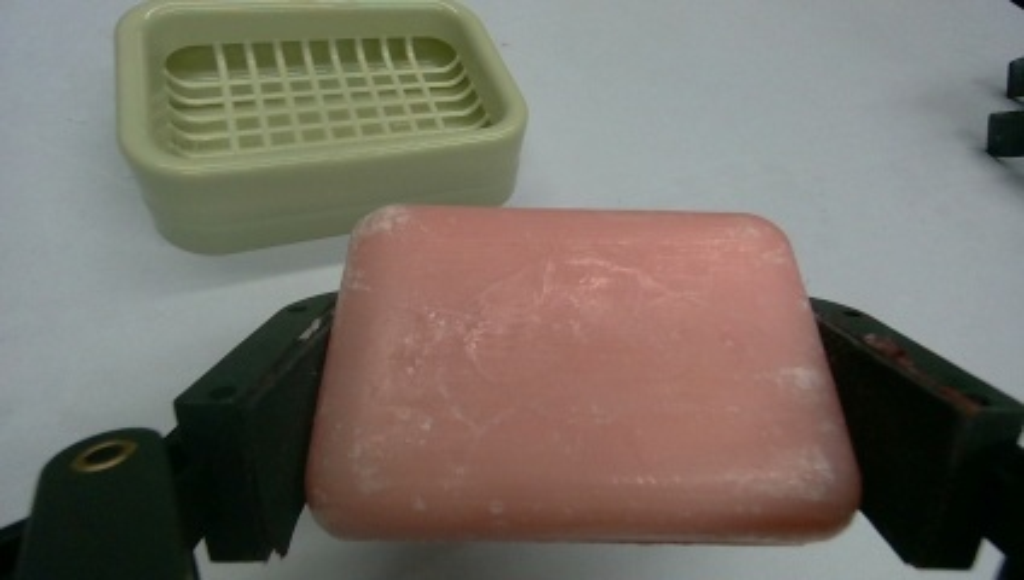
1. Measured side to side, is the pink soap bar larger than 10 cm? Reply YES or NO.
NO
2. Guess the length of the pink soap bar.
7.1 cm
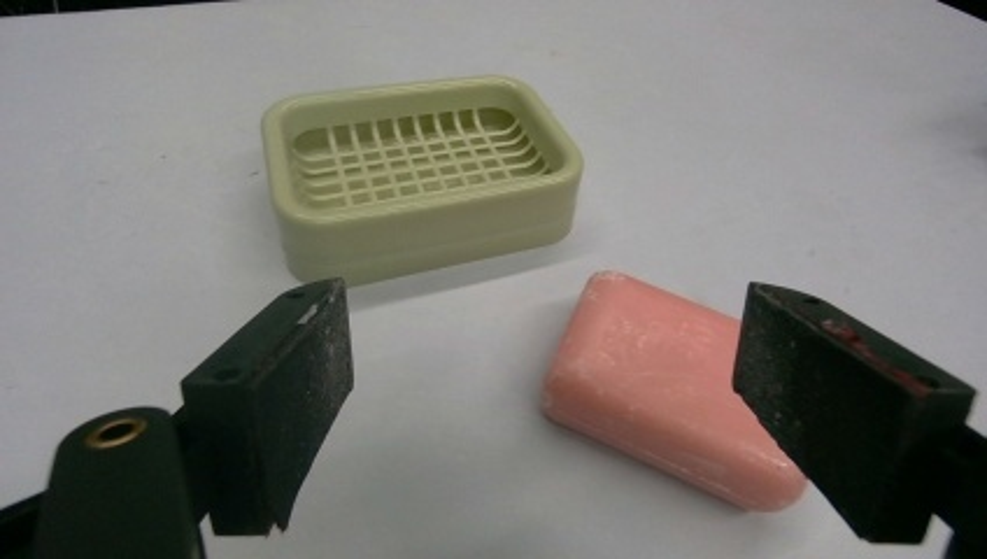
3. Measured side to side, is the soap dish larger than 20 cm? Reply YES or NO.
NO
